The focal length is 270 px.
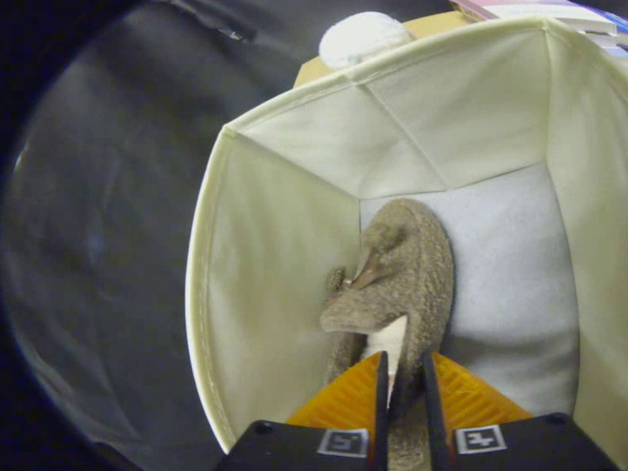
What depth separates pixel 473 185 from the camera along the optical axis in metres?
0.189

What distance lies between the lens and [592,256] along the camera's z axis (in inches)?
3.56

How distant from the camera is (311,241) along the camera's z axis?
0.200m

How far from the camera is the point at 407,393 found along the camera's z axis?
0.105 m

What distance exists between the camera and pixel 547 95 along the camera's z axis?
0.285 feet

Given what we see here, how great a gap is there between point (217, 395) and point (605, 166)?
0.219 m

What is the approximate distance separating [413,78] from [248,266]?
0.454 ft

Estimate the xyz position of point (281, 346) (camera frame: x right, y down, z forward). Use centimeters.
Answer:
(-2.5, 7.6, 15.6)

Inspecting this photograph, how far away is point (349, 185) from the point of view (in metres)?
0.229

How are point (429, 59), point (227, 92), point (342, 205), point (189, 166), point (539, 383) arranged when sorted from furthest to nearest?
1. point (227, 92)
2. point (189, 166)
3. point (342, 205)
4. point (539, 383)
5. point (429, 59)

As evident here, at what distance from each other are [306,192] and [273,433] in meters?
0.175

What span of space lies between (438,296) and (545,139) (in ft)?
0.476

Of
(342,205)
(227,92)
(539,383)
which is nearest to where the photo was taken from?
(539,383)

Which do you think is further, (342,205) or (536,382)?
(342,205)

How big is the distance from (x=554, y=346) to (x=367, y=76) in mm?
230

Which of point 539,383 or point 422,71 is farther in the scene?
point 539,383

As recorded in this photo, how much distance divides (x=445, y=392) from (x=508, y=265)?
13.2 centimetres

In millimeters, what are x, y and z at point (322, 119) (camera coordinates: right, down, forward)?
(0, -73, 139)

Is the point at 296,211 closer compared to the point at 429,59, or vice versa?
the point at 429,59

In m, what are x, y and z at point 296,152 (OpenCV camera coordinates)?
(-0.015, -0.064, 0.180)

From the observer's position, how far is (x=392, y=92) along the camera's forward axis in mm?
110

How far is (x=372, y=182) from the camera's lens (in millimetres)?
216

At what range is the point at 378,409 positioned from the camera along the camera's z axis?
0.079m
